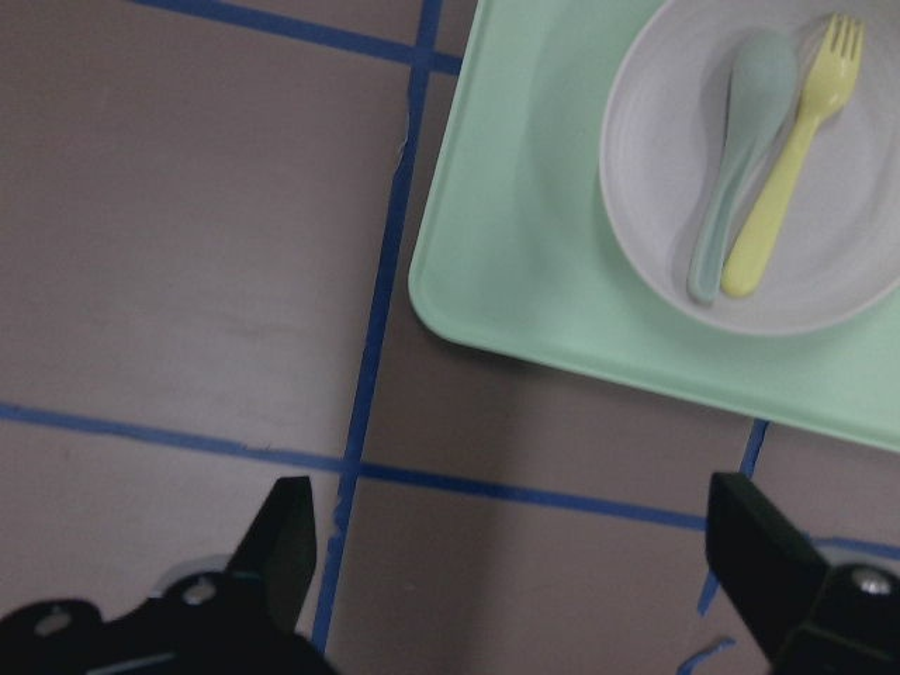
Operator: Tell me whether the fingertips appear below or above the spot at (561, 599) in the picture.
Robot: Above.
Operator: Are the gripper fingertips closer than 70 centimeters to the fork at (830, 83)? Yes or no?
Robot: Yes.
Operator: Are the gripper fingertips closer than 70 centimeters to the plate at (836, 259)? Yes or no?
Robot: Yes.
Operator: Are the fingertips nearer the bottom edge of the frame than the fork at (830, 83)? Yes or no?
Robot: Yes.
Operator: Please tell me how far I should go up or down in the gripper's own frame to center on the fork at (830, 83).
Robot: Up: 12.9 centimeters.
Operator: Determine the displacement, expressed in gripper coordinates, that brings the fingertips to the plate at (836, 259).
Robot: Right: 19.8 centimeters, up: 3.6 centimeters and forward: 23.4 centimeters.
